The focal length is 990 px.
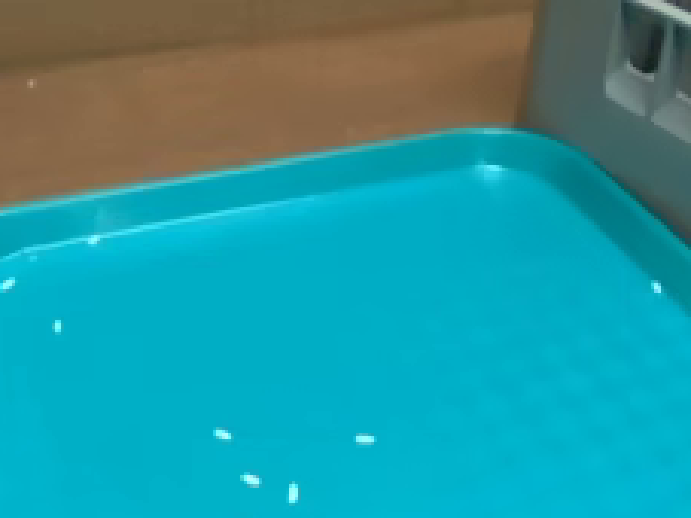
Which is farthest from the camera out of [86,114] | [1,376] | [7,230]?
[86,114]

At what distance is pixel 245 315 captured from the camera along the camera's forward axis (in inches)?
15.44

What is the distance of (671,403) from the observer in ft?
1.15

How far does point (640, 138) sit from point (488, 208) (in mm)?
77

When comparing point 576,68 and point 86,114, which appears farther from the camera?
point 86,114

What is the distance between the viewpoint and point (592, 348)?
0.37m

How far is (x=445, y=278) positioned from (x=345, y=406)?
8.6cm

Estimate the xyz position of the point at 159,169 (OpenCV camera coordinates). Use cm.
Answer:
(-8.9, -4.4, 49.5)

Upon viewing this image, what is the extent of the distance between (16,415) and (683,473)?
22.6cm

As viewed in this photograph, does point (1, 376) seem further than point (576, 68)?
No

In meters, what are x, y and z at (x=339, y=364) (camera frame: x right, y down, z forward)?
(-0.001, 0.039, 0.368)

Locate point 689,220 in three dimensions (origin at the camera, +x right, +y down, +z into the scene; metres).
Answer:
(0.152, -0.017, 0.423)

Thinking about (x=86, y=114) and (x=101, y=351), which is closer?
(x=101, y=351)

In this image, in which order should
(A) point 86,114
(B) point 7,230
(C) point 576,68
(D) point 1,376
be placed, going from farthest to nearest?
(A) point 86,114 > (C) point 576,68 > (B) point 7,230 > (D) point 1,376

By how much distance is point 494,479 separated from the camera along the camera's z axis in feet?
1.05

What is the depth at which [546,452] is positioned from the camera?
33.1 cm

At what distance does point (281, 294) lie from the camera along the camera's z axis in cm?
40.3

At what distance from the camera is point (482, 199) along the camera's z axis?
46.4 centimetres

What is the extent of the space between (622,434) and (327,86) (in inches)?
11.94

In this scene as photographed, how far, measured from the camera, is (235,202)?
1.486ft

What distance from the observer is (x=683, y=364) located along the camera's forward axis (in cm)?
36.7

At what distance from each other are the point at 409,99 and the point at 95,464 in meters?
0.30

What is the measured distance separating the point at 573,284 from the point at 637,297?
0.03 meters
